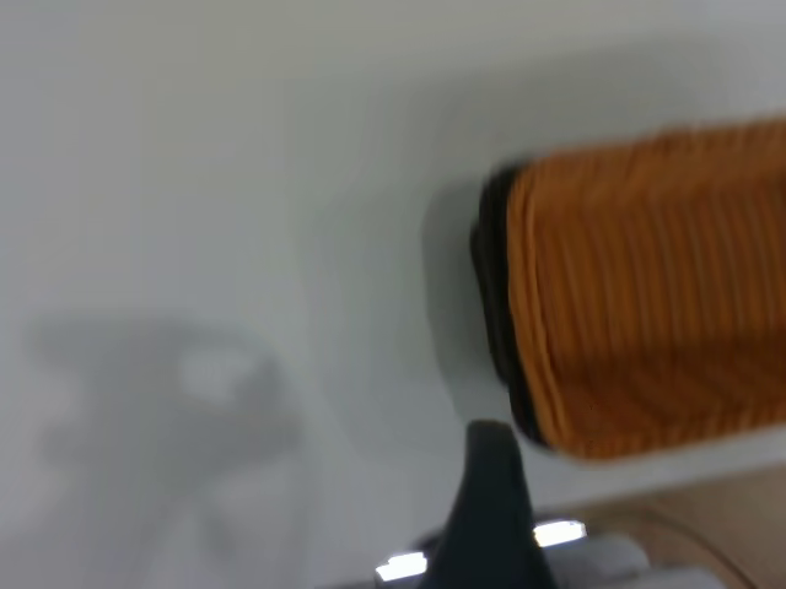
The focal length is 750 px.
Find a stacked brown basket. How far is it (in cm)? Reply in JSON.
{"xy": [650, 296], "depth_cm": 57.0}
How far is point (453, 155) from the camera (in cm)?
58.5
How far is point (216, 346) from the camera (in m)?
0.53
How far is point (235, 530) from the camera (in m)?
0.52
